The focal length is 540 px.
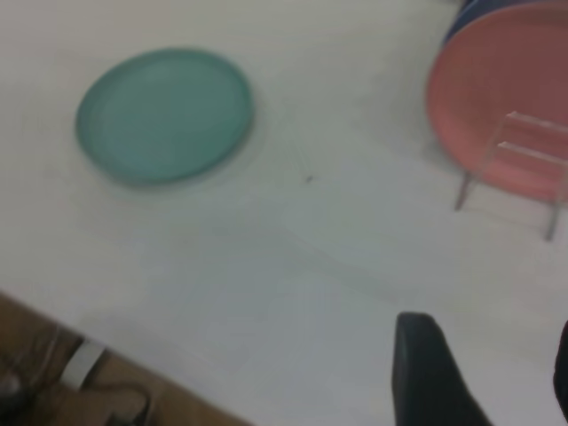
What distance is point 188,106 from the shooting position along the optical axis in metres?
0.644

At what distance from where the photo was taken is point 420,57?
65.0 centimetres

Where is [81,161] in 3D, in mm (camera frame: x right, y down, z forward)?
(-226, -63, 619)

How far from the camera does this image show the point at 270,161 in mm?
589

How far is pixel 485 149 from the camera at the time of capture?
1.741ft

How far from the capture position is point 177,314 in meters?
0.504

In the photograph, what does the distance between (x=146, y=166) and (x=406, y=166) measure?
28.1cm

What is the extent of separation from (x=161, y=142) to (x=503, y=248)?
37.7 centimetres

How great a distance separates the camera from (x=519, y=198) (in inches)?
20.88

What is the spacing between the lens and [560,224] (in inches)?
20.11

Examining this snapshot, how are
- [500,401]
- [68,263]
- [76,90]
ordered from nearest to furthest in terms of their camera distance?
[500,401]
[68,263]
[76,90]

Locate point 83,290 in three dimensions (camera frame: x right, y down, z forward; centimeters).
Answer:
(-19.0, 7.1, 52.9)

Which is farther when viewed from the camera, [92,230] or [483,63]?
[92,230]

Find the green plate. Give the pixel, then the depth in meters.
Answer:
(164, 115), 0.639 meters

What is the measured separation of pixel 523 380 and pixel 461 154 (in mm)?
216

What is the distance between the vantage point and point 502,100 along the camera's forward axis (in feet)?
1.608

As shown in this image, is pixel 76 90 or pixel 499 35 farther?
pixel 76 90

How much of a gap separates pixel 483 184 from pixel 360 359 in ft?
0.724

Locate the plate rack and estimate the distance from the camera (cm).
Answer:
[524,150], 51.8 cm
